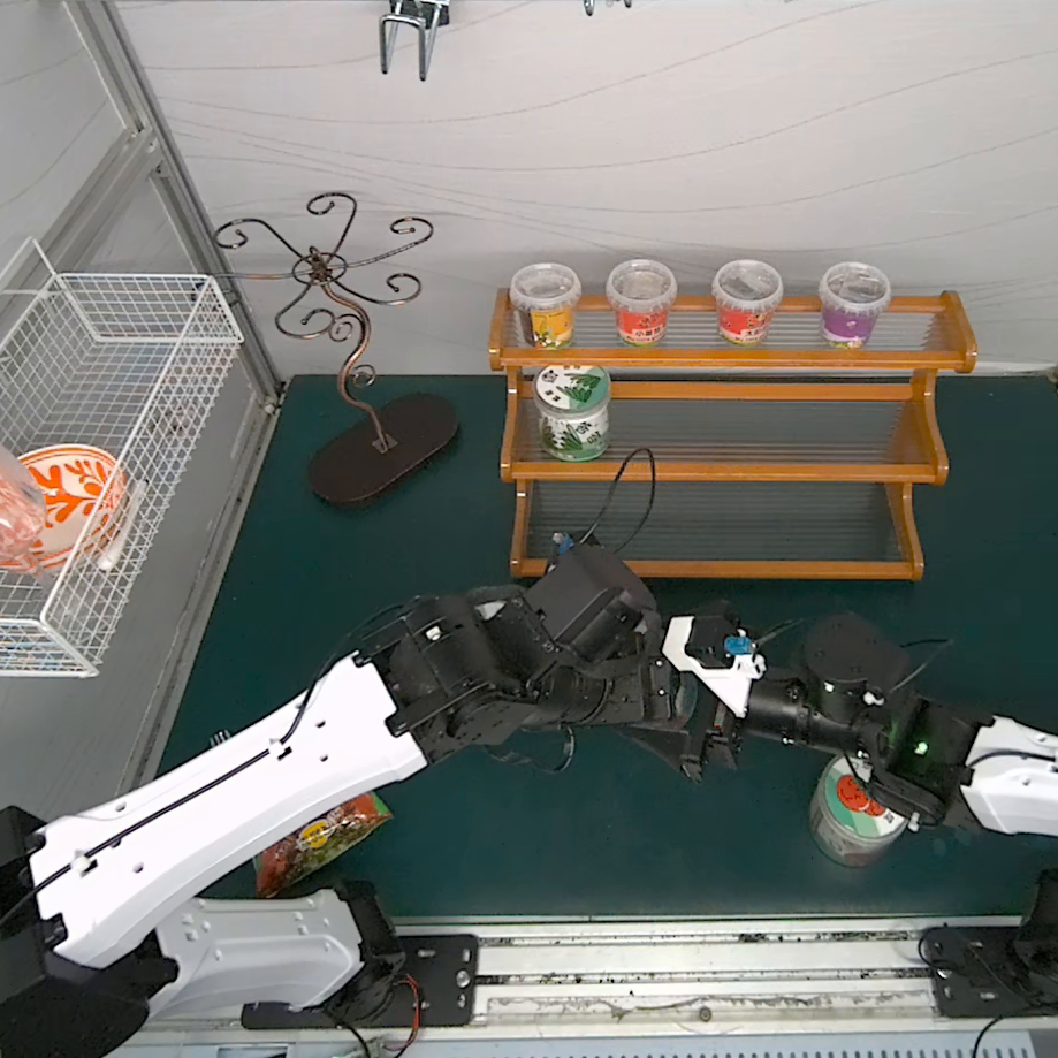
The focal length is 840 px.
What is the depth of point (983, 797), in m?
0.564
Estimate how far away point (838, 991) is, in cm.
74.6
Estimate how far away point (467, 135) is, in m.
0.981
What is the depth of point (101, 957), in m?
0.402
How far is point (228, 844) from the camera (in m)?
0.416
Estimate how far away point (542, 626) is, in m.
0.514
